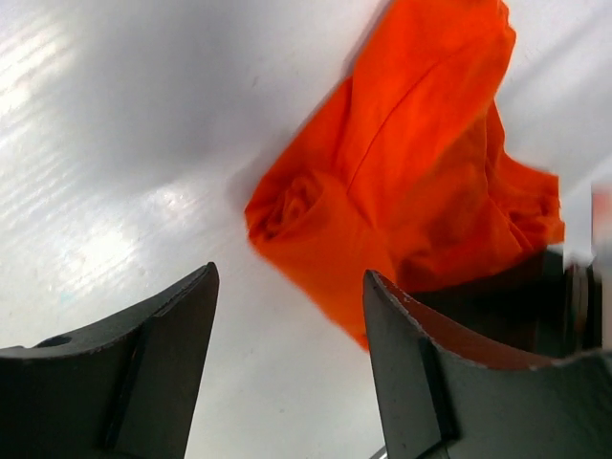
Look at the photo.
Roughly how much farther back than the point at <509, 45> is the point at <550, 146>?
3.9 inches
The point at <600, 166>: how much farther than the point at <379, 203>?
4.7 inches
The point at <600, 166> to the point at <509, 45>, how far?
8.9 inches
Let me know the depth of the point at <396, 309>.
4.0 inches
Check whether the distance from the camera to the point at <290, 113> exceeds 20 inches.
no
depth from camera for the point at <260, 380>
10.9 inches
